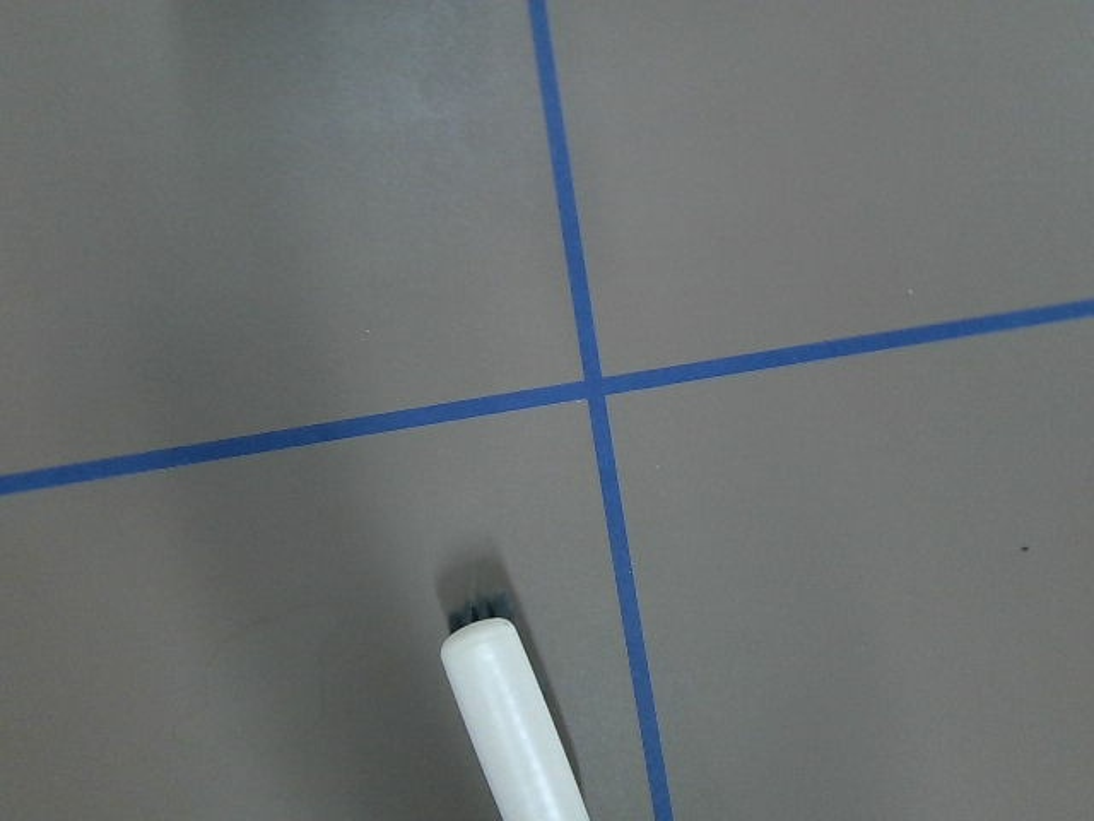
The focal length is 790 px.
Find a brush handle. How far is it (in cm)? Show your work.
Location: (499, 696)
Edges: (474, 743), (549, 714)
Span in pixels = sqrt((549 - 474)^2 + (743 - 714)^2) = 80 px
Actual span ≈ 3.8 cm
Depth = focal length * actual span / span in pixels = 790 * 3.8 / 80 = 37.5 cm
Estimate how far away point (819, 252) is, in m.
0.435
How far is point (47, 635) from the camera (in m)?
0.405
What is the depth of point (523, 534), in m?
0.424
